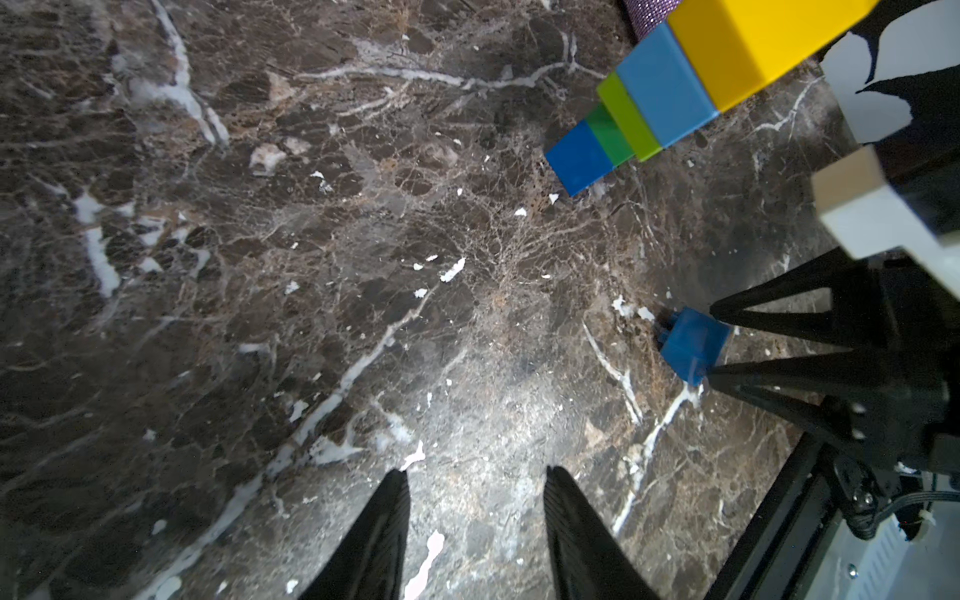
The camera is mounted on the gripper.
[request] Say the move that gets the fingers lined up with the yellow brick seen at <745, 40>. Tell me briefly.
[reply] Approximately 73 millimeters right and 103 millimeters up.
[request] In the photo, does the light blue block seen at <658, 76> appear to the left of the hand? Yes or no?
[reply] No
